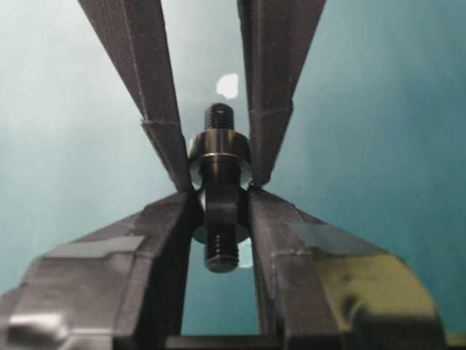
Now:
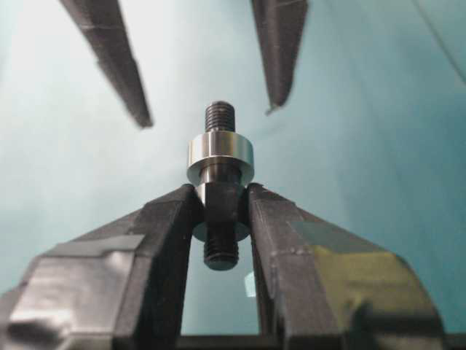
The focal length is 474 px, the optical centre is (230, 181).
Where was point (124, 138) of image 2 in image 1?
[104, 69]
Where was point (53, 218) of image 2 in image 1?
[18, 158]
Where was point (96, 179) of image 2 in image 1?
[69, 116]
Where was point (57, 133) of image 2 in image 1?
[24, 53]
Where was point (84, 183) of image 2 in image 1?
[56, 119]
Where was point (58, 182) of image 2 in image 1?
[25, 115]
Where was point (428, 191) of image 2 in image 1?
[446, 173]
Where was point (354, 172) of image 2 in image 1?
[367, 141]
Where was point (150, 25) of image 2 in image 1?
out of view
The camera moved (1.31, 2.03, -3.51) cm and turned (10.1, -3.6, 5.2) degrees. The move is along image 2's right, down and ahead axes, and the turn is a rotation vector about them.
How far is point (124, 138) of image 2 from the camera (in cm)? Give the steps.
In image 1: (104, 69)
Lens distortion: small
Without the rotation = (104, 69) rotated by (-10.1, 3.6, -5.2) degrees = (132, 165)
Disparity in y = 165 − 138 = 27 px
Pixels from centre = 165 − 181 = -16 px
Depth = (focal length × move down − pixels from centre × move ahead) ÷ disparity = (474 × 2.03 − (-16) × (-3.51)) ÷ 27 = (962.22 − 56.16) ÷ 27 = 906.06 ÷ 27 = 33.6 cm
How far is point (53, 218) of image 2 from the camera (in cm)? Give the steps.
In image 1: (18, 158)
Lens distortion: small
Without the rotation = (18, 158) rotated by (-10.1, 3.6, -5.2) degrees = (53, 259)
Disparity in y = 259 − 218 = 41 px
Pixels from centre = 259 − 181 = 78 px
Depth = (focal length × move down − pixels from centre × move ahead) ÷ disparity = (474 × 2.03 − 78 × (-3.51)) ÷ 41 = (962.22 − (-273.78)) ÷ 41 = 1236 ÷ 41 = 30.1 cm
